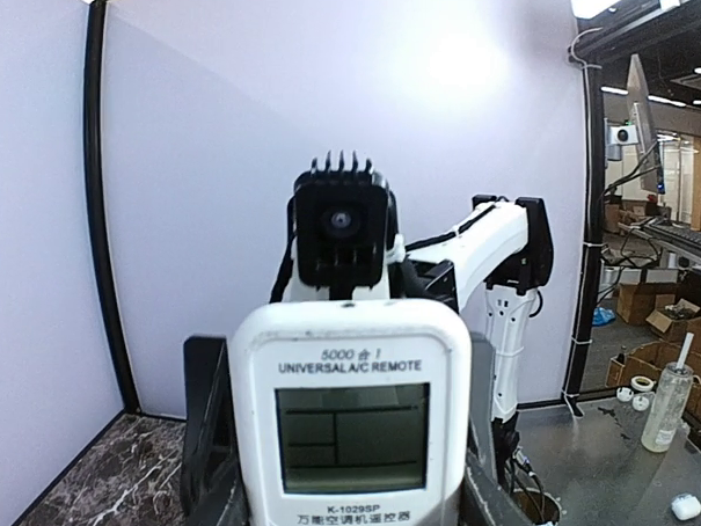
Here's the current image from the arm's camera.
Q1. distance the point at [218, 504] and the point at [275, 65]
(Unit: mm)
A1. 732mm

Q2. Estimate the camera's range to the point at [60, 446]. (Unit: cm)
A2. 57.3cm

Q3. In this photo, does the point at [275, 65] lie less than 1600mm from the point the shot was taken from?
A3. Yep

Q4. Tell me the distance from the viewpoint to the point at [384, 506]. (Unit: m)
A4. 0.075m

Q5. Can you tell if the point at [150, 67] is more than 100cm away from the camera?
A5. Nope

